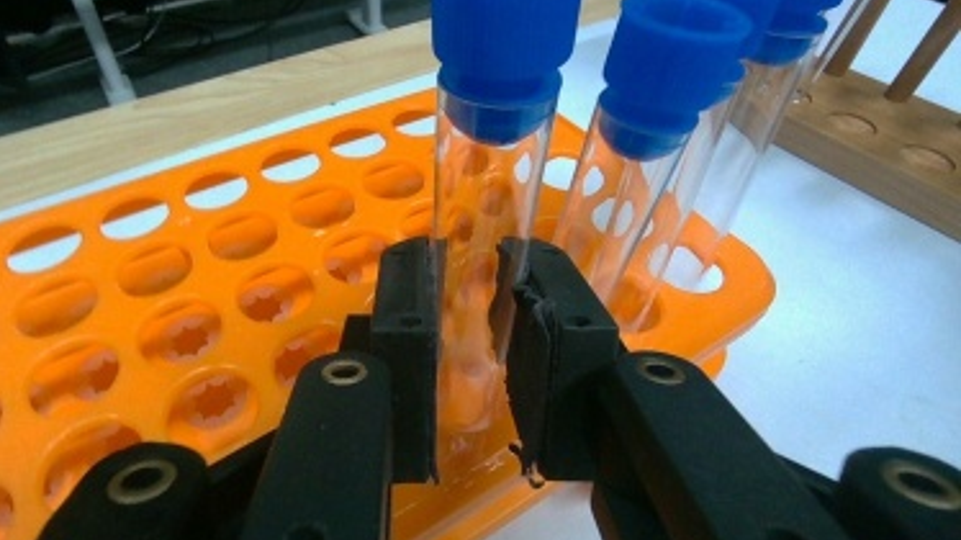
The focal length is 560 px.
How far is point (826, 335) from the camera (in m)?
0.18
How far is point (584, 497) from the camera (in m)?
0.15
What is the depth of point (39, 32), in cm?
168.9
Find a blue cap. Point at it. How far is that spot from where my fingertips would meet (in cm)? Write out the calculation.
Where the fingertips would meet: at (463, 305), depth ≈ 11.4 cm
Blue cap: at (679, 37), depth ≈ 6.8 cm
Forward = object depth - fingertip depth = 6.8 - 11.4 = -4.6 cm
Right of the fingertips ≈ 2.3 cm
Down from the fingertips ≈ -3.6 cm
Straight-line distance = sqrt(forward^2 + right^2 + down^2) = sqrt((-4.6)^2 + 2.3^2 + (-3.6)^2) = 6.3 cm
